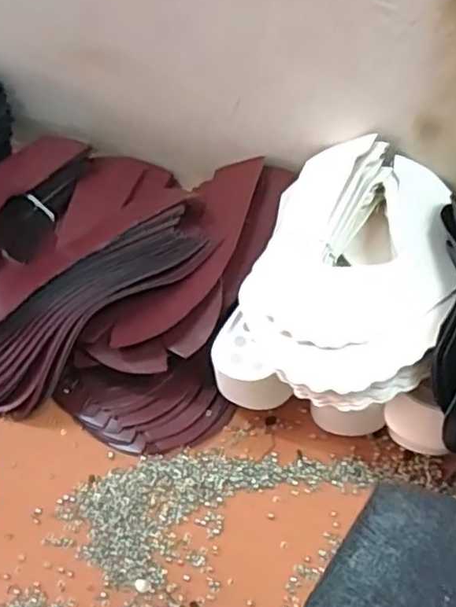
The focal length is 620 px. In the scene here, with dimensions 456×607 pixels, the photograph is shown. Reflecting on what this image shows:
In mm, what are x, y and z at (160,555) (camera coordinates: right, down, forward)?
(-58, 218, 499)

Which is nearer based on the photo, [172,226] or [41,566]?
[41,566]

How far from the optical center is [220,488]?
0.53 metres

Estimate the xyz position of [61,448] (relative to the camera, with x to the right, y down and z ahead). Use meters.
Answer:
(-0.156, 0.139, 0.562)

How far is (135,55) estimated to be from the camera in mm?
658

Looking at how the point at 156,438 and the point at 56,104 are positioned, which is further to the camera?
the point at 56,104

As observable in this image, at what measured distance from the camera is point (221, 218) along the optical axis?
65.7 centimetres

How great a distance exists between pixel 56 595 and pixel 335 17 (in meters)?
0.53

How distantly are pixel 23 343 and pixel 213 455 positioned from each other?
201 mm

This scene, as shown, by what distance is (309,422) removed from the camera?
0.57 metres

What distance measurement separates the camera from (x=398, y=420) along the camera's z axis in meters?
0.51

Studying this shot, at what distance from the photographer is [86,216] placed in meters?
0.67

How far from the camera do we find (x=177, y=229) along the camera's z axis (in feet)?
2.04

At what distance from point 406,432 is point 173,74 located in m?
0.42

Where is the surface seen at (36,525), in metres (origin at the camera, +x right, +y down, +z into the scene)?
(-0.170, 0.200, 0.521)

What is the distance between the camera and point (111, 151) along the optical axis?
75.0cm

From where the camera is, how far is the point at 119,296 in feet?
1.86

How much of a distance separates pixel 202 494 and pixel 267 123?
1.228 feet

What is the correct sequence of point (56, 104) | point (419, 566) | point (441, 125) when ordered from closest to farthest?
point (419, 566) → point (441, 125) → point (56, 104)

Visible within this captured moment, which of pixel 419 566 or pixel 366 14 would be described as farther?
pixel 366 14

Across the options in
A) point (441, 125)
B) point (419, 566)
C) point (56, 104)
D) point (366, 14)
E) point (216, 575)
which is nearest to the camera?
point (419, 566)

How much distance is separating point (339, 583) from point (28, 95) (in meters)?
0.66

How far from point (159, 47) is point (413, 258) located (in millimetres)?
321
